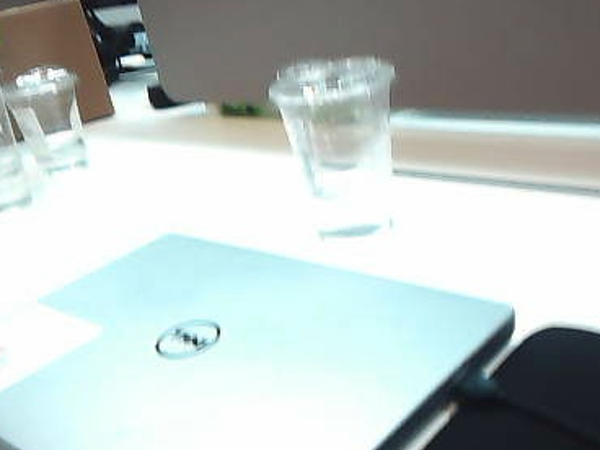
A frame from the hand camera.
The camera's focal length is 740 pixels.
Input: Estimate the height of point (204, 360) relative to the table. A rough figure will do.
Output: 19 mm
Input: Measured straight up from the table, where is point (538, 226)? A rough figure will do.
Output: 0 mm
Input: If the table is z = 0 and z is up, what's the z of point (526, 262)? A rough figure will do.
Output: 0 mm
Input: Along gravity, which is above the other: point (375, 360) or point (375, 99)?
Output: point (375, 99)
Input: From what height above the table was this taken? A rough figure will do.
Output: 233 mm
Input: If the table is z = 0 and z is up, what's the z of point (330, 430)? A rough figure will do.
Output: 19 mm
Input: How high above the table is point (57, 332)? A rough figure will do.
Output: 20 mm
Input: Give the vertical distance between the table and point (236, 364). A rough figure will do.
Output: 19 mm
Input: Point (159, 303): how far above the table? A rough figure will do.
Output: 20 mm
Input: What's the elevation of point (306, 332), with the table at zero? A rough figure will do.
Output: 19 mm
